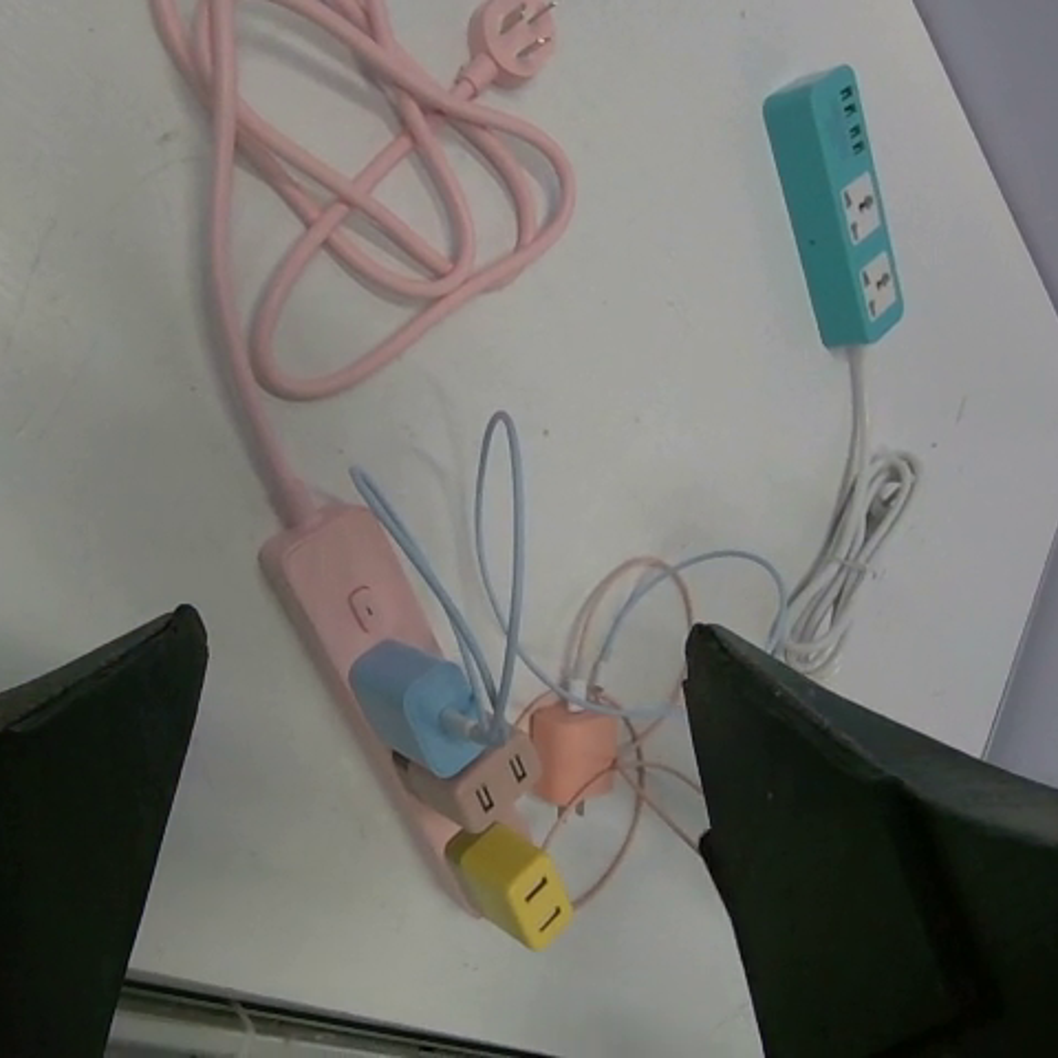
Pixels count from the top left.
the yellow plug depth value - 35 cm.
depth at the pink power strip - 33 cm.
width of the yellow plug in scene - 6 cm.
